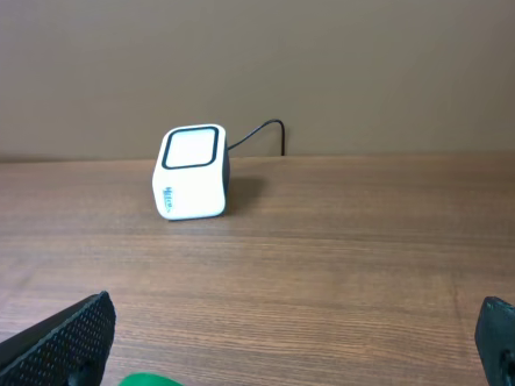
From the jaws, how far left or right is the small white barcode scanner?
left by 133 mm
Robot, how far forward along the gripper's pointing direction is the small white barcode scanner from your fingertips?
361 mm
